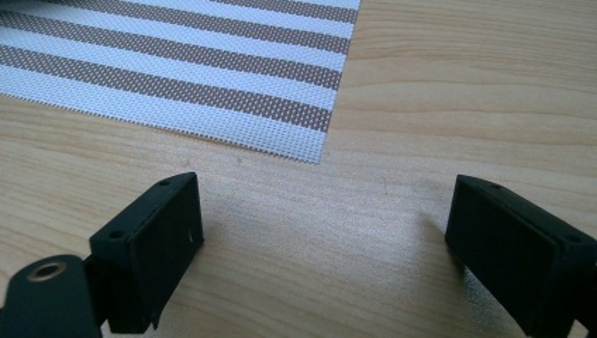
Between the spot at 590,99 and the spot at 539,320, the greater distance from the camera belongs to the spot at 590,99.
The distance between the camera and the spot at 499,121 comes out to 12.4 cm.
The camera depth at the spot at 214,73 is 13.5 cm.
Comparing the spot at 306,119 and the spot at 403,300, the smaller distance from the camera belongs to the spot at 403,300.
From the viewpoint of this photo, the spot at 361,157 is 11.5 cm away.
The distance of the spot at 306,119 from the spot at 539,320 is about 9.2 cm.
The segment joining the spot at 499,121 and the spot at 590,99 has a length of 4.5 cm.
